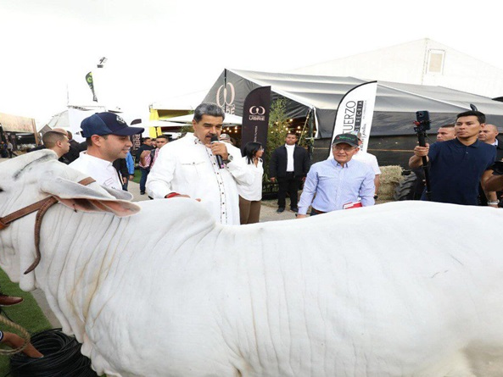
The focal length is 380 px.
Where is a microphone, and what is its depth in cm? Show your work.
Position in the image: (217, 156)
Edges: (214, 135), (221, 168)
Size in the image = sqrt((221 - 214)^2 + (168 - 135)^2) = 34 px
True size ≈ 21.5 cm
Distance = focal length * true size / size in the image = 380 * 21.5 / 34 = 240.3 cm
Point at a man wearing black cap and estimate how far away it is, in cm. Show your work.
Position in the image: (338, 180)
Edges: (303, 217), (357, 137)
Size in the image = sqrt((357 - 303)^2 + (217 - 137)^2) = 97 px
True size ≈ 73.9 cm
Distance = focal length * true size / size in the image = 380 * 73.9 / 97 = 289.5 cm
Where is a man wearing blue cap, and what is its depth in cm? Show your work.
Position in the image: (104, 147)
Edges: (97, 182), (111, 113)
Size in the image = sqrt((111 - 97)^2 + (182 - 113)^2) = 70 px
True size ≈ 38.3 cm
Distance = focal length * true size / size in the image = 380 * 38.3 / 70 = 207.9 cm
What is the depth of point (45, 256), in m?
1.43
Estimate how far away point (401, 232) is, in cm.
133.7
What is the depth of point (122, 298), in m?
1.33
